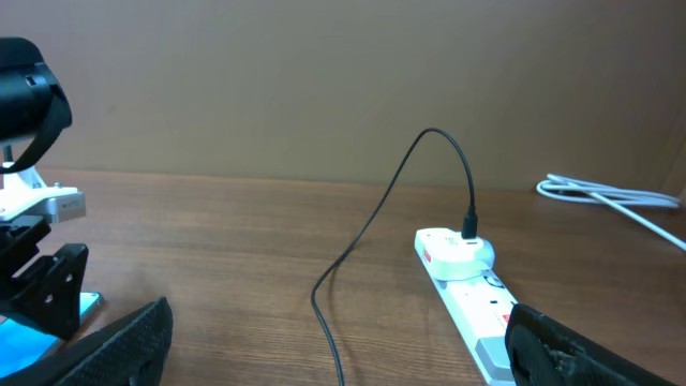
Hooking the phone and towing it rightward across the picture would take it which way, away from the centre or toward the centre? Toward the centre.
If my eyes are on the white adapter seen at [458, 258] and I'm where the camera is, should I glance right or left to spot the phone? Left.
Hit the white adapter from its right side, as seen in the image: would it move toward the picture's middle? Yes.
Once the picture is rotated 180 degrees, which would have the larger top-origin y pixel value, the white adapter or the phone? The white adapter.
